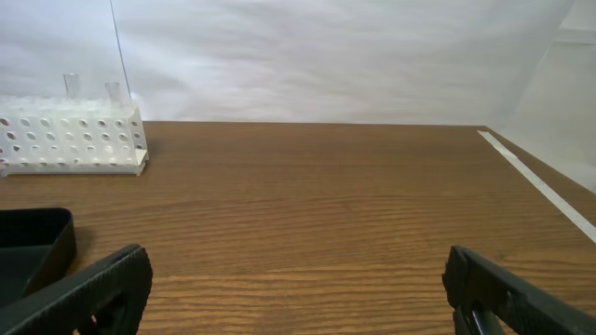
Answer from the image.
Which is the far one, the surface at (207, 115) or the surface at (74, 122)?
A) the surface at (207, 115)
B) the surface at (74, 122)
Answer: A) the surface at (207, 115)
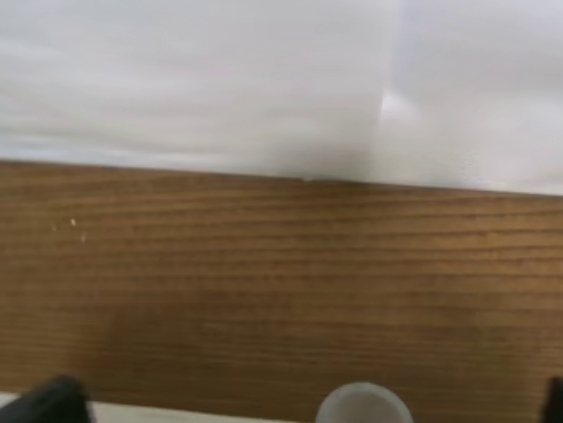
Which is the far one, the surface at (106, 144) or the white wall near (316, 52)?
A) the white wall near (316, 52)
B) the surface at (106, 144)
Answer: B) the surface at (106, 144)
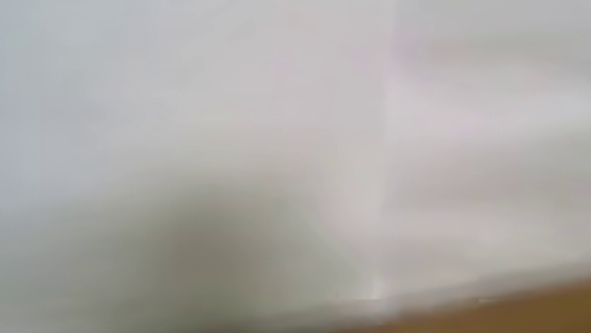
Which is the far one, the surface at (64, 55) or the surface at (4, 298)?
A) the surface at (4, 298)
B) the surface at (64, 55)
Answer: A) the surface at (4, 298)
